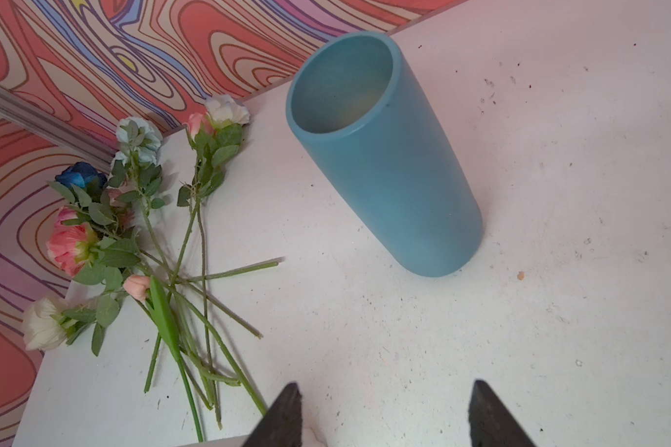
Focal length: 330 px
Let's figure out how wide the empty blue vase is. Measure in cm. Answer: I'd say 7.6 cm.
What is the depth value of the empty blue vase? Measure in cm. Answer: The empty blue vase sits about 18.5 cm away.
I'd like the distance from the camera to the table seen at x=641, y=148. Measure in cm. Answer: I'd say 30.9 cm.
